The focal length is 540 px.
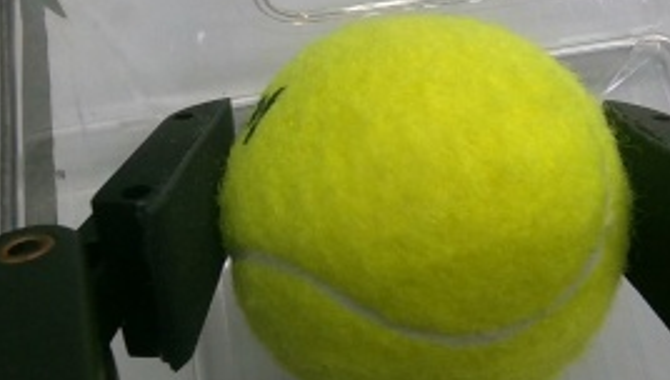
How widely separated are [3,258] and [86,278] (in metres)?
0.013

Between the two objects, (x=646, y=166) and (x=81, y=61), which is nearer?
(x=646, y=166)

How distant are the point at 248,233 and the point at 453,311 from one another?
1.35 inches

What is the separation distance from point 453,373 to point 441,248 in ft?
0.065

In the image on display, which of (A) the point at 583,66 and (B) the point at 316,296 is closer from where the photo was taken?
(B) the point at 316,296

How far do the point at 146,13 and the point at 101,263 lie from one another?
99 mm

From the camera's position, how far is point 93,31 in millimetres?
156

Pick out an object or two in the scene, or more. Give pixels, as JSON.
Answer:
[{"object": "yellow tennis ball", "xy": [423, 216]}]

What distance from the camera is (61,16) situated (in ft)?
0.514

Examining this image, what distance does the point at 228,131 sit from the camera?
0.105m

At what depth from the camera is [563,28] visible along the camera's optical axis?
0.158 m

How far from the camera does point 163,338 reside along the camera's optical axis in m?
0.082

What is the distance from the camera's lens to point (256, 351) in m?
0.134

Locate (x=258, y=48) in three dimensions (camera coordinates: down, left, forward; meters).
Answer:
(-0.040, 0.021, 0.154)

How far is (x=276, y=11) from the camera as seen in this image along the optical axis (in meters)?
0.153

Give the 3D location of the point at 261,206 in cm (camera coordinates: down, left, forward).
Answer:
(0.3, 1.1, 8.7)

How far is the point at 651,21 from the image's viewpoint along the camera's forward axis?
15.8cm
